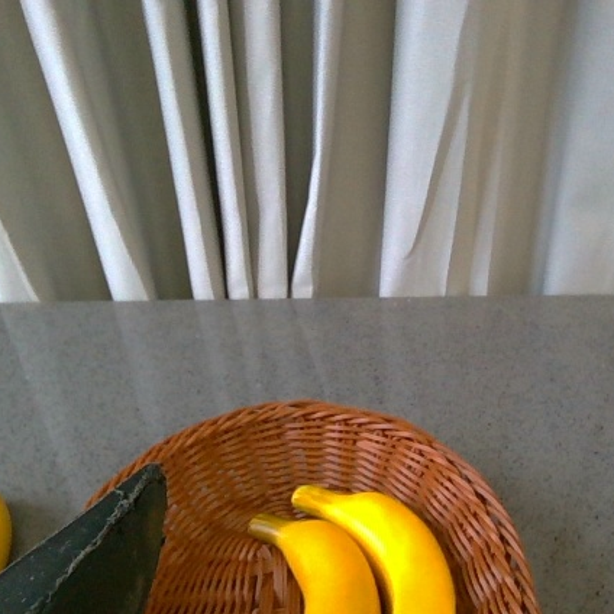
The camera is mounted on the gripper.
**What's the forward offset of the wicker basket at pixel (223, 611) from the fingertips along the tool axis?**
Along where the gripper points, the separation between its tips and the wicker basket is 13.0 centimeters.

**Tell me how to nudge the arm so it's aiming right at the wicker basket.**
For the TCP to aim directly at the wicker basket, the required in-plane correction is 8.4 centimeters left and 21.7 centimeters down.

